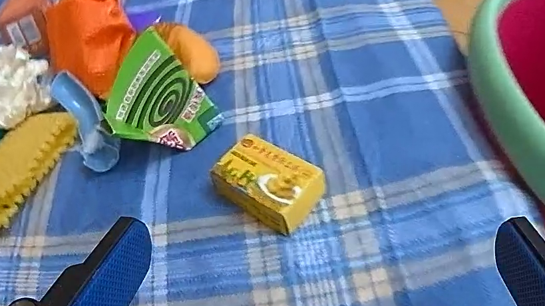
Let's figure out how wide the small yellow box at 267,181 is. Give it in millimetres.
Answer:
About 31 millimetres
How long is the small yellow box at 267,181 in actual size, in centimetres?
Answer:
About 4.4 centimetres
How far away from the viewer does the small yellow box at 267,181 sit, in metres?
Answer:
About 0.160 metres
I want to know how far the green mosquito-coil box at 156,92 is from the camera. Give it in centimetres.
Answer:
About 20.3 centimetres
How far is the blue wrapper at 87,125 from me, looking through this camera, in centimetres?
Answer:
About 20.4 centimetres
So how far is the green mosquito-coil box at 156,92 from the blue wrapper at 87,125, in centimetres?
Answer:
About 4.9 centimetres
